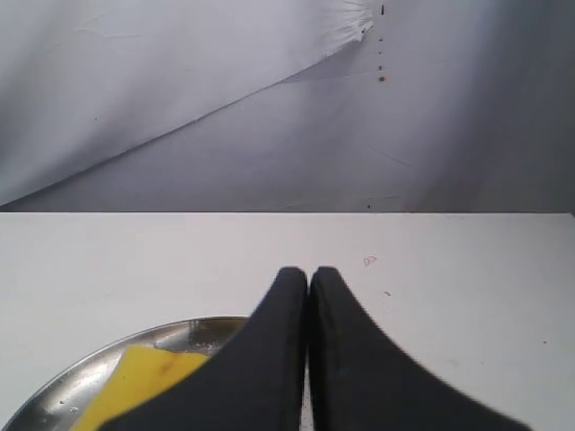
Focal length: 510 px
Which is at a greater distance from the camera, the spot at column 491, row 58 or the plate seen at column 64, row 401?
=> the spot at column 491, row 58
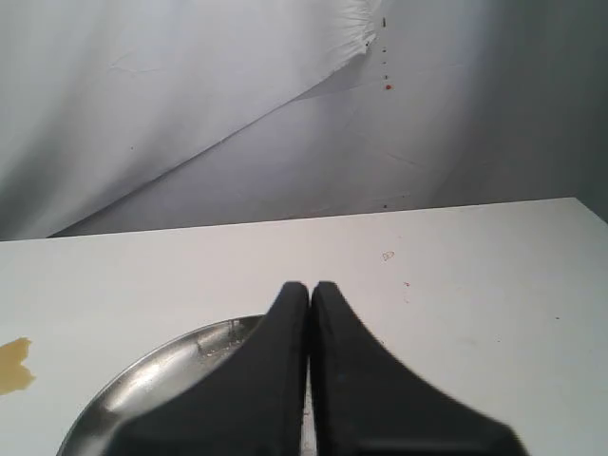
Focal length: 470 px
Which is at a greater distance from the camera, the spot at column 484, row 55 or the plate seen at column 153, row 381?
=> the spot at column 484, row 55
